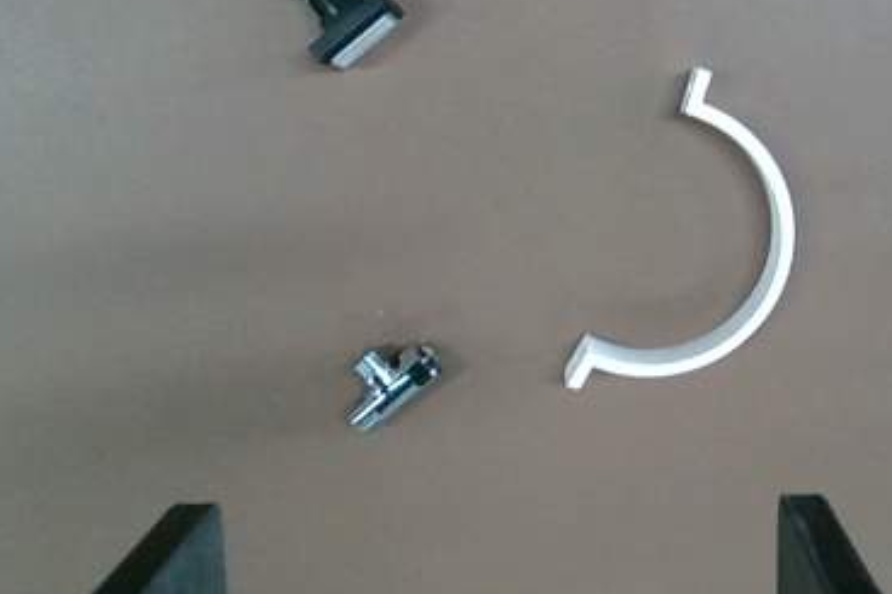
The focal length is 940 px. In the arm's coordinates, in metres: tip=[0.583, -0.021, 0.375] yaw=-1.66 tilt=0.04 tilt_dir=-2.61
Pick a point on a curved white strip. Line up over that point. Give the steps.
Curved white strip: pixel (597, 355)
Where the gripper would land: (534, 196)
Error right in the image ~ 0.034 m
Error up in the image ~ -0.090 m
Image right, in the arm's axes = (cos(yaw), sin(yaw)) = (cos(-1.66), sin(-1.66)) = (-0.089, -0.996)
Image up, in the arm's axes = (-sin(yaw), cos(yaw)) = (0.996, -0.089)
Move = error right * image right + error up * image up = 0.034 * (-0.089, -0.996) + (-0.090) * (0.996, -0.089) = (-0.093, -0.026) m
Target = tip + move = (0.583, -0.021) + (-0.093, -0.026) = (0.490, -0.047) m
Length of the move = sqrt((-0.093)**2 + (-0.026)**2) = 0.097 m
Lined up before moving (within 0.02 m)? 0.097 >= 0.02, so no
